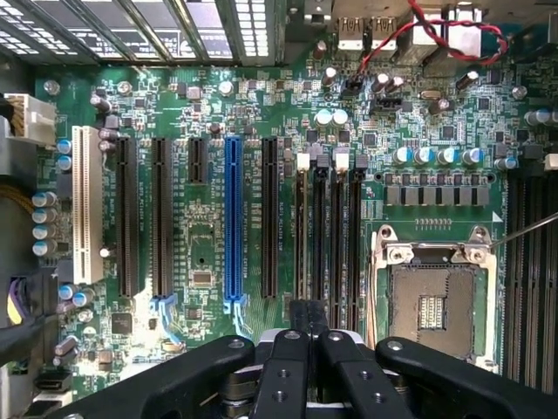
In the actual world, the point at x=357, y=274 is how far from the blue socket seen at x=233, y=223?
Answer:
7.6 cm
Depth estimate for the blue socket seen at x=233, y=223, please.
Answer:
19.4 cm
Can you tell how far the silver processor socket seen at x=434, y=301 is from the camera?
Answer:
19.9 cm
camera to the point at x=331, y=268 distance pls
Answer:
19.7 cm
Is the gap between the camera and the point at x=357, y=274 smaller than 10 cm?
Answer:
no
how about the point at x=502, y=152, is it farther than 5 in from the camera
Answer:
yes
